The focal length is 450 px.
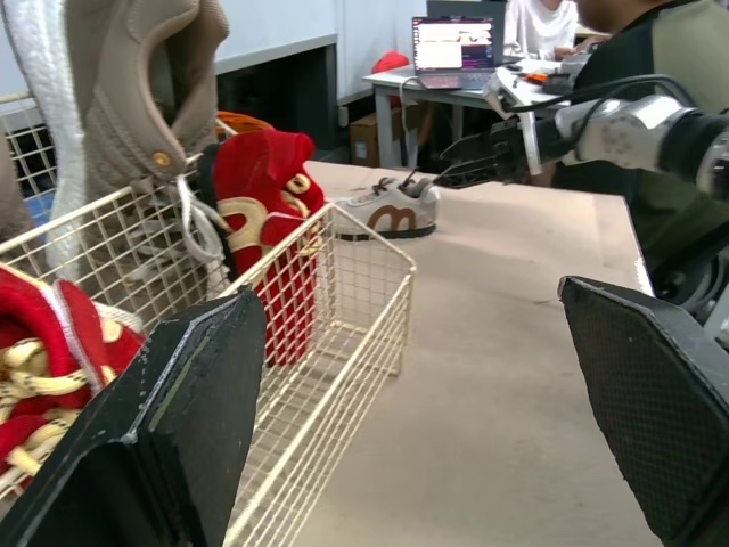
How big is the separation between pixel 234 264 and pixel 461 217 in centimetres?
38.7

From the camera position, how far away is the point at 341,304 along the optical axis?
17.69 inches

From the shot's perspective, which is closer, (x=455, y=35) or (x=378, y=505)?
(x=378, y=505)

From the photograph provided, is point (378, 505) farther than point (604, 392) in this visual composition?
Yes

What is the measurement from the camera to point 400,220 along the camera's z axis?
539mm

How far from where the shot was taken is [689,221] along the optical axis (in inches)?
30.64

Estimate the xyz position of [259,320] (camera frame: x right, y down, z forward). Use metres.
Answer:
(-0.023, 0.011, 0.095)

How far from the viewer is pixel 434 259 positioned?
0.525 meters

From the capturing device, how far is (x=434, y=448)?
0.315m

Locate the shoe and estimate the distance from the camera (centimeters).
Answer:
(387, 211), 53.5 centimeters

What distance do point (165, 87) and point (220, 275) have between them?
12.8 centimetres

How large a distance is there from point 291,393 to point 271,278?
0.116 meters

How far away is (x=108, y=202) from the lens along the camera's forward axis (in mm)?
239

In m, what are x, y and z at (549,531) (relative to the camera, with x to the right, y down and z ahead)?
(0.109, 0.156, 0.264)

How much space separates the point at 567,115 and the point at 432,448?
33.6 cm

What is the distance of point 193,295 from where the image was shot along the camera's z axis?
0.305 metres

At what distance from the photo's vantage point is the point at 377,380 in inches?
14.53

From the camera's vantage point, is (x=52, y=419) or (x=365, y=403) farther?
(x=365, y=403)
